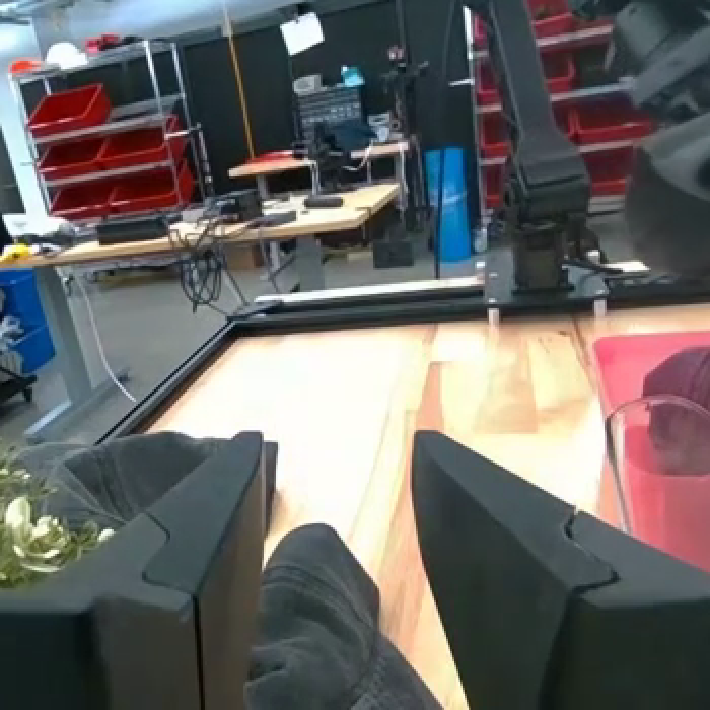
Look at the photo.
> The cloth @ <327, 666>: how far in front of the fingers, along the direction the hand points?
11.2 cm
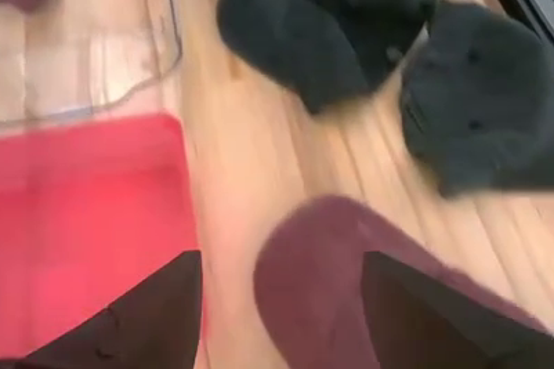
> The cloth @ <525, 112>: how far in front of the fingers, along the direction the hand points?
28.8 cm
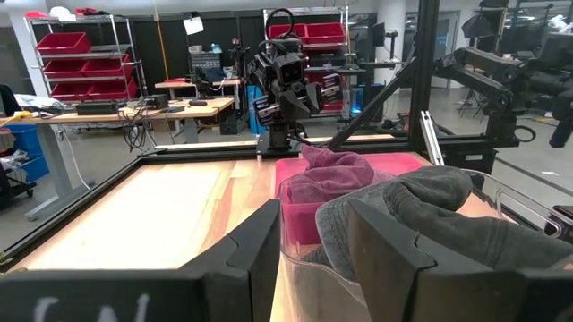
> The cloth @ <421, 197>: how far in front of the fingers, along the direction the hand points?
16.6 cm
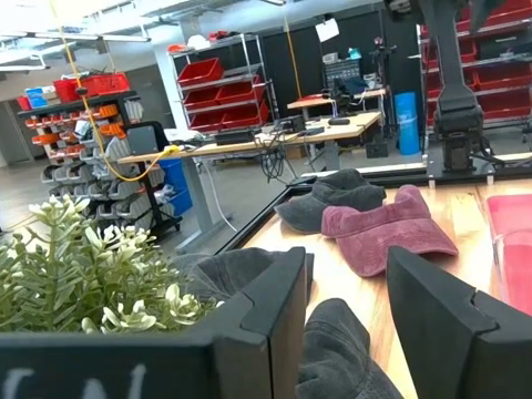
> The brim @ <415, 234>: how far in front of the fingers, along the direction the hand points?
31.8 cm
